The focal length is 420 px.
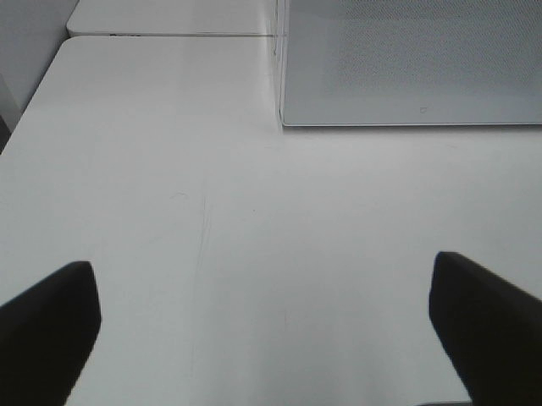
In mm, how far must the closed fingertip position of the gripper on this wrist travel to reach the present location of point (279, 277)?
295

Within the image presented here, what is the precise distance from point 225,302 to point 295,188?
16.1 cm

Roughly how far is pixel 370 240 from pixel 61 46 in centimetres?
59.8

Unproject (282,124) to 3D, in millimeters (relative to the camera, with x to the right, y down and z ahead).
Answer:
(18, -81, 562)

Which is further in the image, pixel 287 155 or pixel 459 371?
pixel 287 155

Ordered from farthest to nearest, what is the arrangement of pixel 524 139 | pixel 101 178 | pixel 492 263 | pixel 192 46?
pixel 192 46 → pixel 524 139 → pixel 101 178 → pixel 492 263

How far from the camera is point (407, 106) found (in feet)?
1.71

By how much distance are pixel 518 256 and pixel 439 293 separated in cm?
37.1

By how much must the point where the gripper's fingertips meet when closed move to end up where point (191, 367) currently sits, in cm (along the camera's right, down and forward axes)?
(-6.5, 12.2, 23.2)

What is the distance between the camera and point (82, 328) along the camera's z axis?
0.363 ft

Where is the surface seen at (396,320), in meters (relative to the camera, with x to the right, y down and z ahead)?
(0.115, 0.123, 0.380)

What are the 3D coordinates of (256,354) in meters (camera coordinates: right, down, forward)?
(-0.011, 0.146, 0.359)

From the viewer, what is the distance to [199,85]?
624 millimetres

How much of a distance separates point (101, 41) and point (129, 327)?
0.52 meters

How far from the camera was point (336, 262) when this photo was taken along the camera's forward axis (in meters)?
0.42

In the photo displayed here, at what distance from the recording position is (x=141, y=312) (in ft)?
1.26

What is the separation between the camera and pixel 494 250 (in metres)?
0.43

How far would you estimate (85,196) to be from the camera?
18.87 inches

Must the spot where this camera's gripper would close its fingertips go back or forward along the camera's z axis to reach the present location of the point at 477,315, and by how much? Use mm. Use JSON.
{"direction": "back", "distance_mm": 21}

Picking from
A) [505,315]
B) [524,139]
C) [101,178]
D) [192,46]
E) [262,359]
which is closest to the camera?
[505,315]

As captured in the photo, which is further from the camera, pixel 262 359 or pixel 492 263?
pixel 492 263

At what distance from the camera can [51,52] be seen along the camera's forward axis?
68.0 cm

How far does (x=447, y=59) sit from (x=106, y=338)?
1.483 ft

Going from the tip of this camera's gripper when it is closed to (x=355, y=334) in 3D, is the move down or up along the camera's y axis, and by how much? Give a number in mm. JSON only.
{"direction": "down", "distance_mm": 101}

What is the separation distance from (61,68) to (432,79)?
0.54 metres

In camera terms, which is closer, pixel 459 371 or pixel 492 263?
pixel 459 371

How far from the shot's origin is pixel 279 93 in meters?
0.53
